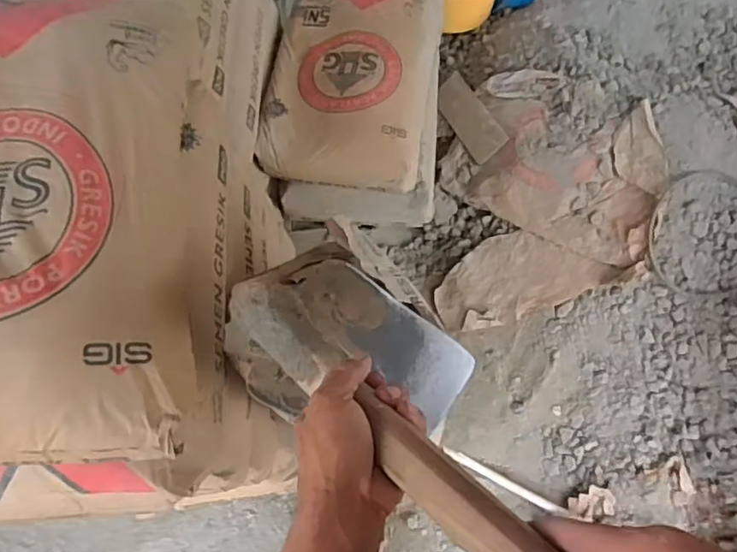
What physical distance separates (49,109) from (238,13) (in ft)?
2.636

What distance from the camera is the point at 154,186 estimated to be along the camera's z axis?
64.9cm

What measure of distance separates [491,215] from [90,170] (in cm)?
104.6

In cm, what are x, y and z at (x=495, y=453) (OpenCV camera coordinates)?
(28.7, 40.2, 131.5)

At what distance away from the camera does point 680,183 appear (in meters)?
1.411

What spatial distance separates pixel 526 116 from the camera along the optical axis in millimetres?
1535

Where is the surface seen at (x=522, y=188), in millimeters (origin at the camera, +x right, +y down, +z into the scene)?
(379, -214, 1444)

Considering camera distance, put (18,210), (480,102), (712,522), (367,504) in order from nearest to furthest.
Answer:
1. (367,504)
2. (18,210)
3. (712,522)
4. (480,102)

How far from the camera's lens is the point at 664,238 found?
4.551ft

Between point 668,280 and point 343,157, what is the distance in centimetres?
81.8

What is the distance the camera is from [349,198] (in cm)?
142.7

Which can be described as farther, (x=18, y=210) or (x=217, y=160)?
(x=217, y=160)

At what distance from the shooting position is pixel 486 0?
70.61 inches

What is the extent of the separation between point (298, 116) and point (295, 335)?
1.008 metres

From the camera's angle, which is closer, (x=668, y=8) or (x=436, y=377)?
(x=436, y=377)

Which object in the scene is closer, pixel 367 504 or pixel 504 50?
pixel 367 504

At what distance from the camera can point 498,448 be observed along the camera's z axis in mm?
1316

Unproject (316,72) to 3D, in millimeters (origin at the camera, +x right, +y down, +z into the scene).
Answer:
(-129, -502, 1462)

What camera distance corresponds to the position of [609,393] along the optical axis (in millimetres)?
1320

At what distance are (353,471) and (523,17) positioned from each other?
5.867 ft

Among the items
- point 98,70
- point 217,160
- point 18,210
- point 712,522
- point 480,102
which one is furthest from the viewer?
point 480,102

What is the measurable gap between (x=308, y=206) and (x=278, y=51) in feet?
1.376

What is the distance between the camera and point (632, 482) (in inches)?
50.16
